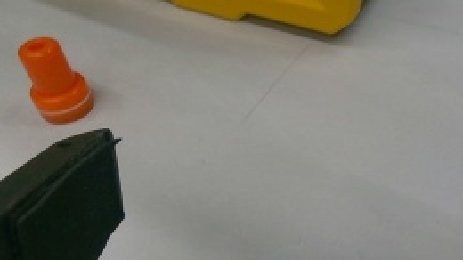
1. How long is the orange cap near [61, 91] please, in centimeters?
4.0
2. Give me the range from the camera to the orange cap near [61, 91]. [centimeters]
18.4
